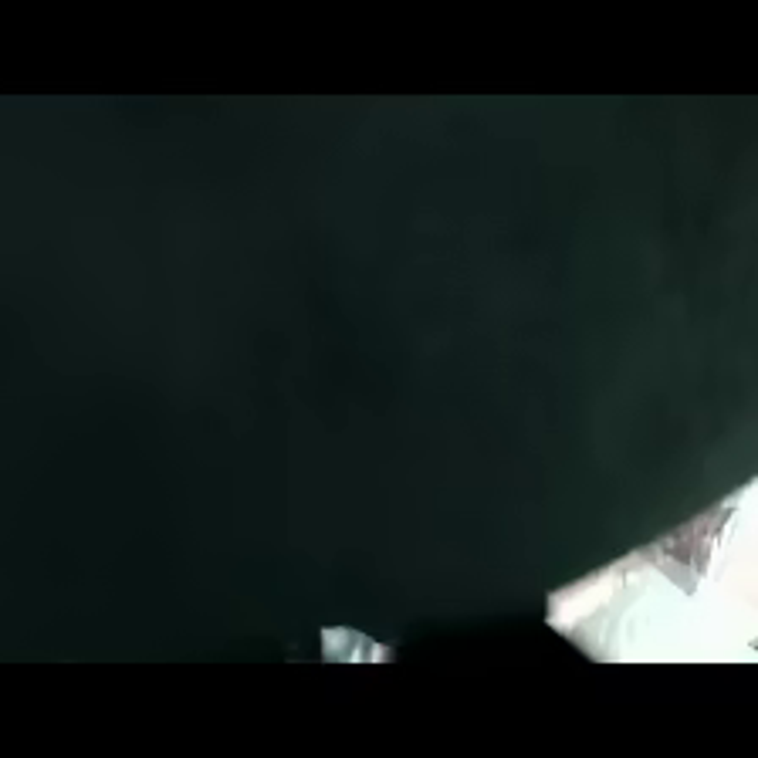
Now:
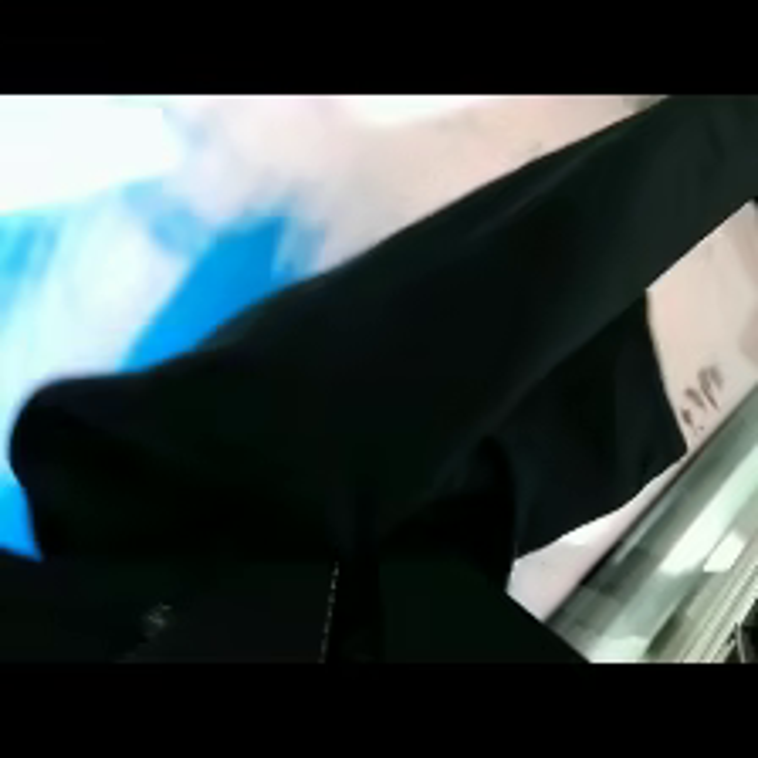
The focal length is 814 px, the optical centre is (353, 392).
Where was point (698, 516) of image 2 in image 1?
out of view
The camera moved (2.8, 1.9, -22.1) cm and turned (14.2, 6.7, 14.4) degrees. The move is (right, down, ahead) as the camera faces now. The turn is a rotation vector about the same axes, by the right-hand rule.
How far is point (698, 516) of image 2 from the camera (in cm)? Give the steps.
Match in image 1: out of view, so can't triangulate
Estimated depth ≈ 68.5 cm
